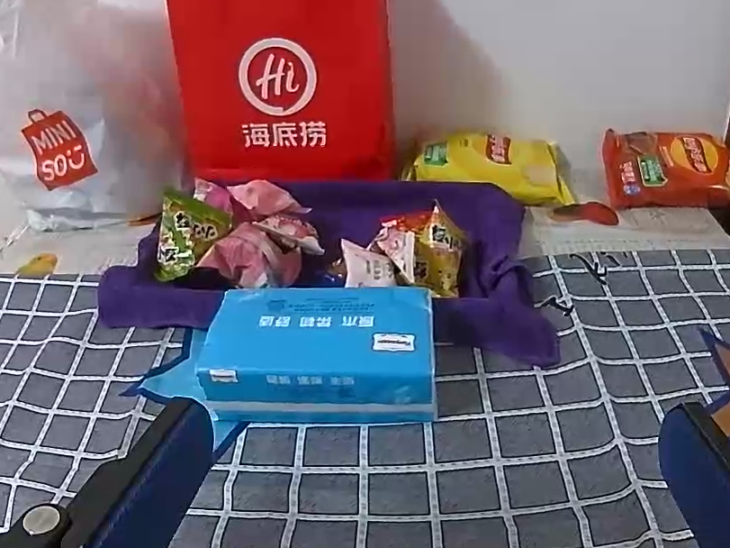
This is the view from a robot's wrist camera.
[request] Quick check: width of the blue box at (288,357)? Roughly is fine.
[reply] 9 cm
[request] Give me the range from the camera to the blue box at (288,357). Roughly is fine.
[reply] 34 cm
